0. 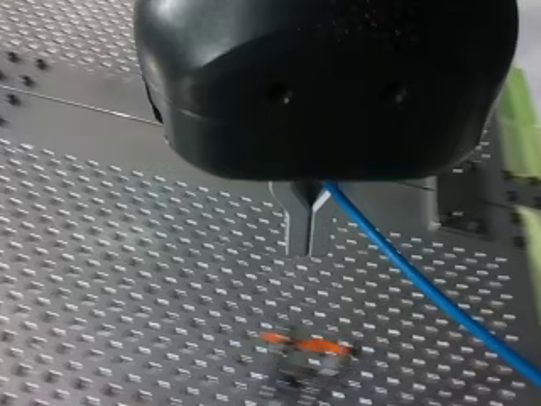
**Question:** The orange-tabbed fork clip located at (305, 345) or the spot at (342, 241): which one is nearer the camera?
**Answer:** orange-tabbed fork clip located at (305, 345)

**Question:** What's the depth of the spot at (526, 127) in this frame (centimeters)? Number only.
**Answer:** 60.9

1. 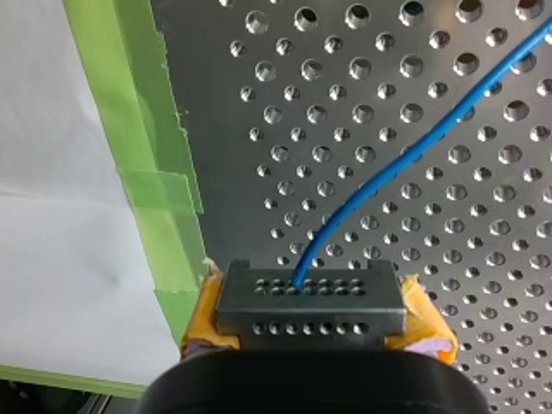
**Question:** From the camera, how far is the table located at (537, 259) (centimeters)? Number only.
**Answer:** 24.8

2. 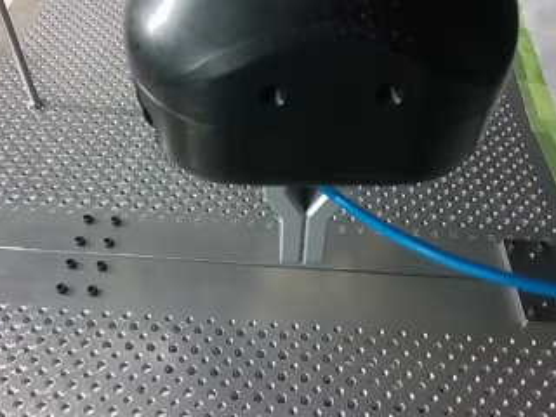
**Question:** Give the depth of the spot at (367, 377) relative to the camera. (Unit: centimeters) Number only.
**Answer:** 46.4

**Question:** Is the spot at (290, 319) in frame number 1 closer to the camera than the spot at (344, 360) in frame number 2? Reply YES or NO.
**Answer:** YES.

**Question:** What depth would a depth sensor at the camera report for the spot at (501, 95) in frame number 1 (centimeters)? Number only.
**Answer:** 20.2

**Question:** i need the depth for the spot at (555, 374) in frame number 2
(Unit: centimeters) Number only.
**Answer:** 47.5

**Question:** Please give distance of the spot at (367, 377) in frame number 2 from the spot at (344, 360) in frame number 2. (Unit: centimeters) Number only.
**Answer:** 2.6

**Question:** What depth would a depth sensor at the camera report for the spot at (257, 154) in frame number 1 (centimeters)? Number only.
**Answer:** 25.0

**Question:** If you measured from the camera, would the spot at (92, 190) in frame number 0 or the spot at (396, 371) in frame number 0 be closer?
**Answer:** spot at (396, 371) in frame number 0

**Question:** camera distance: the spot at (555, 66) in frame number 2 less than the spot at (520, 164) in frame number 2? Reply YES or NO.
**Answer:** NO.

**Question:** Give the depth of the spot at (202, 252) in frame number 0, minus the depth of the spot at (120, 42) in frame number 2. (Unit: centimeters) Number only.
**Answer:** -39.4

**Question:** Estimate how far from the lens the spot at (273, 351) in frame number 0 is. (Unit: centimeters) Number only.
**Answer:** 37.3

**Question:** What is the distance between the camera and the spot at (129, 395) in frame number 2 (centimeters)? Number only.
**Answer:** 44.3

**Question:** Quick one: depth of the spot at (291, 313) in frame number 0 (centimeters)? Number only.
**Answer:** 39.5

